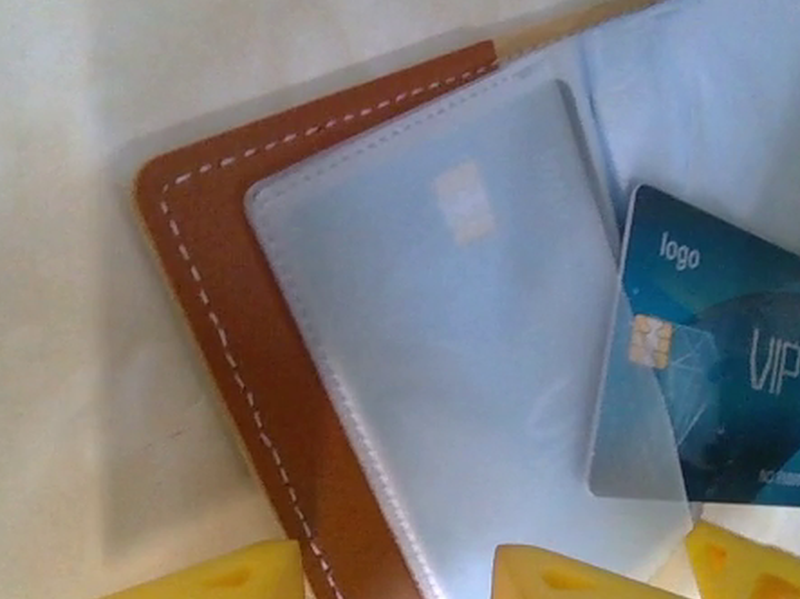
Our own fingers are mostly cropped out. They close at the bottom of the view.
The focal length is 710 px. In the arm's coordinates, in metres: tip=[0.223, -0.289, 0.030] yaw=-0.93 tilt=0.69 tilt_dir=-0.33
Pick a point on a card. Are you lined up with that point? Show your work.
Card: at (739, 359)
Where the gripper would land if lowered vertically: (350, 547)
Offset right in the picture ≈ 0.083 m
Offset up in the picture ≈ 0.023 m
Picture right, in the arm's axes = (cos(yaw), sin(yaw)) = (cos(-0.93), sin(-0.93)) = (0.598, -0.802)
Picture up, in the arm's axes = (-sin(yaw), cos(yaw)) = (0.802, 0.598)
Move = offset right × picture right + offset up × picture up = 0.083 × (0.598, -0.802) + 0.023 × (0.802, 0.598) = (0.068, -0.053) m
Target = tip + move = (0.223, -0.289) + (0.068, -0.053) = (0.291, -0.342) m
Length of the move = √(0.068² + (-0.053)²) = 0.086 m
Lined up (within 0.02 m)? 0.086 ≥ 0.02, so no
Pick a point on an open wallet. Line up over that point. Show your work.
Open wallet: at (242, 296)
Where the gripper would land if lowered vertically: (350, 547)
Offset right in the picture ≈ -0.016 m
Offset up in the picture ≈ 0.038 m
Picture right, in the arm's axes = (cos(yaw), sin(yaw)) = (cos(-0.93), sin(-0.93)) = (0.598, -0.802)
Picture up, in the arm's axes = (-sin(yaw), cos(yaw)) = (0.802, 0.598)
Move = offset right × picture right + offset up × picture up = -0.016 × (0.598, -0.802) + 0.038 × (0.802, 0.598) = (0.021, 0.036) m
Target = tip + move = (0.223, -0.289) + (0.021, 0.036) = (0.244, -0.253) m
Length of the move = √(0.021² + 0.036²) = 0.042 m
Lined up to begin with (within 0.02 m)? 0.042 ≥ 0.02, so no
